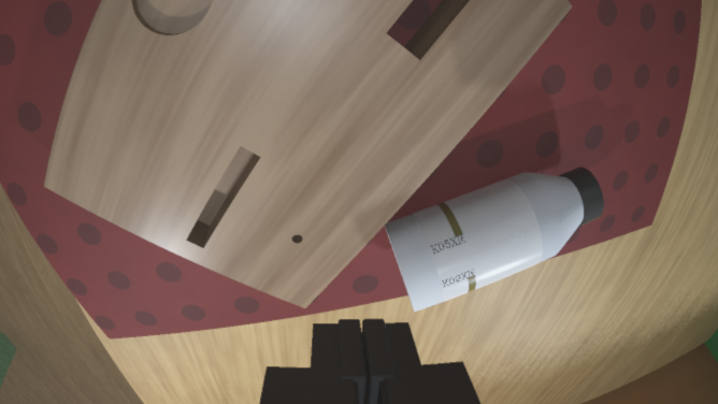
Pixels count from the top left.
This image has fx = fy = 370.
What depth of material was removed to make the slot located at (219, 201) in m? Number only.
0.017
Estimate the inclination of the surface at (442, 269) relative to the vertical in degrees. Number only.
61
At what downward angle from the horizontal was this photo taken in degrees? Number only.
55
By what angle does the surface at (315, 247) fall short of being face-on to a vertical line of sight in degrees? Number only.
0
